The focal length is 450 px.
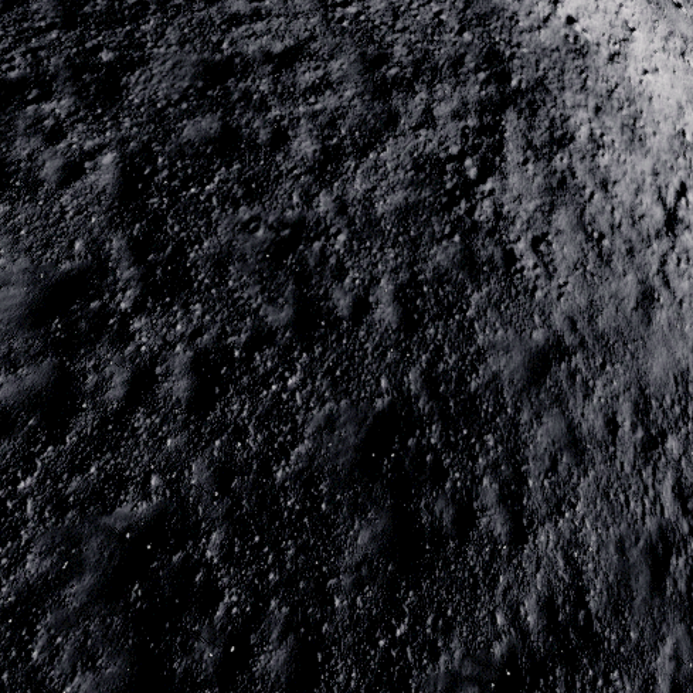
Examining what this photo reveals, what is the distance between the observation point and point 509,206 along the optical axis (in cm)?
1133

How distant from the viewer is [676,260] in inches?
529

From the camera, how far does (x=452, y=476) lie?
836 cm

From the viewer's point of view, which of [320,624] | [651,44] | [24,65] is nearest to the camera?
[320,624]

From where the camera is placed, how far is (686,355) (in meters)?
12.0

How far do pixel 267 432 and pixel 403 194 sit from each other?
608 centimetres

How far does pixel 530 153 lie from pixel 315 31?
6.49 meters

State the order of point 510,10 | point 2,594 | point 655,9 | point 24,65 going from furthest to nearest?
point 655,9, point 510,10, point 24,65, point 2,594

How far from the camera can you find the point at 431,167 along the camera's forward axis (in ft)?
35.1

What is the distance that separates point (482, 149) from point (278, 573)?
10.7 metres

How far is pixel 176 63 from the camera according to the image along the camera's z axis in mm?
8969

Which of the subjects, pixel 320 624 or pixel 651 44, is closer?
pixel 320 624

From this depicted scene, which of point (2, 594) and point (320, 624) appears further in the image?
point (320, 624)

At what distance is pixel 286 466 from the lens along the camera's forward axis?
7421 mm

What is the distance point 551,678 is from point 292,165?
10.1 meters

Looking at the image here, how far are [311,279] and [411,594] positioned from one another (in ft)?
18.1

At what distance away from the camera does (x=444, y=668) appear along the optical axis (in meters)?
7.31

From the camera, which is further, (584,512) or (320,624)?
(584,512)

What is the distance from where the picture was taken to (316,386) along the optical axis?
316 inches

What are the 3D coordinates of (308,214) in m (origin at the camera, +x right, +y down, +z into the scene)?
(-0.81, -2.72, 9.05)

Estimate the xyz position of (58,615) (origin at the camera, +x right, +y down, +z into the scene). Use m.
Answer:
(-3.77, 3.49, 5.84)

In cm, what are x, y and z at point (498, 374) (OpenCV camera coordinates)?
(298, 52, 945)

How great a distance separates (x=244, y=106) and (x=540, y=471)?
372 inches
